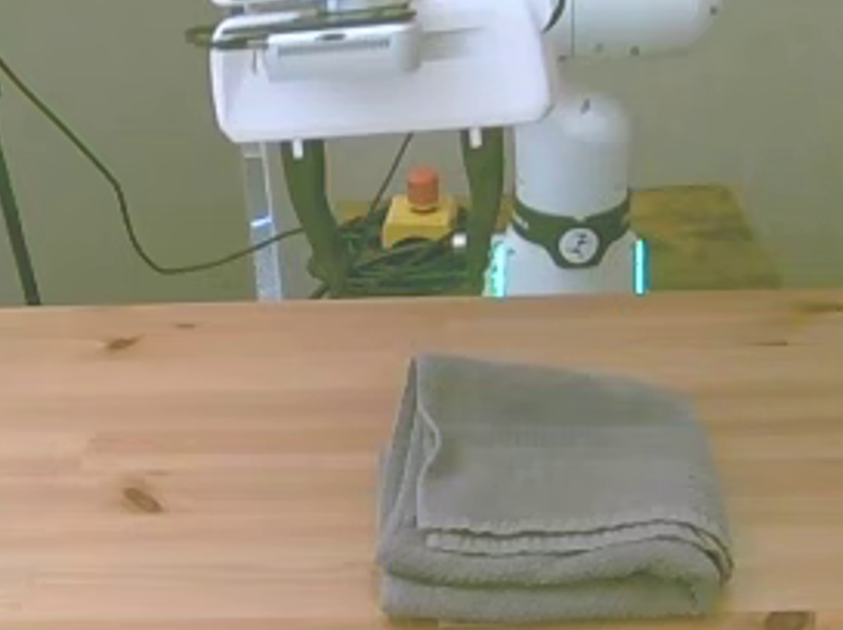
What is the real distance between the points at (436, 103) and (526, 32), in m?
0.063
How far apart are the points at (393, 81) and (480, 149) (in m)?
0.062
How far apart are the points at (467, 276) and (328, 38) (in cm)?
15.8
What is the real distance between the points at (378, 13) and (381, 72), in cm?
3.5
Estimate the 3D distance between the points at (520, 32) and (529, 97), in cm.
3.5
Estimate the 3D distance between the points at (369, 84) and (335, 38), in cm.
3.2
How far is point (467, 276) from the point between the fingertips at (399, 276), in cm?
4.8
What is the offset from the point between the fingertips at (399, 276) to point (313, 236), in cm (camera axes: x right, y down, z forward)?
-5.3, -2.4, -0.5
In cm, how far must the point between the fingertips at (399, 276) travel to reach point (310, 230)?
6.2
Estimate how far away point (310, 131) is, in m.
0.714
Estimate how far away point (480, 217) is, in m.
0.722
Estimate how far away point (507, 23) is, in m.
0.652
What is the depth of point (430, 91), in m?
0.681
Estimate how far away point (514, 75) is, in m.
0.663
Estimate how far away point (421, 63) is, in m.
0.676
